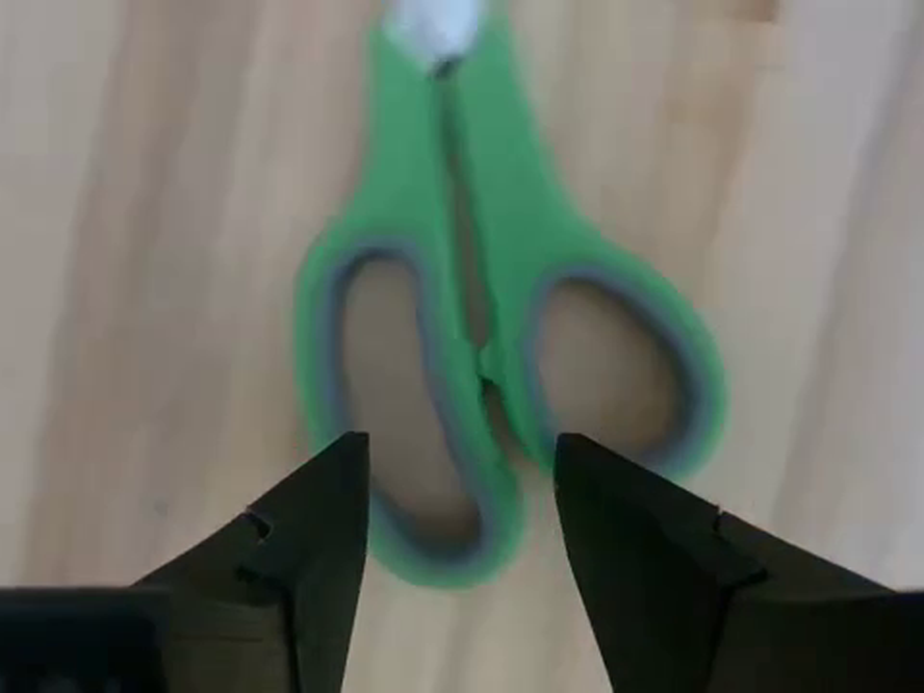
Question: Give the distance from the end effector fingertips to the green-handled scissors seen at (x=547, y=216). Reply in plain English.
Answer: From the end effector fingertips to the green-handled scissors seen at (x=547, y=216) it is 0.045 m.

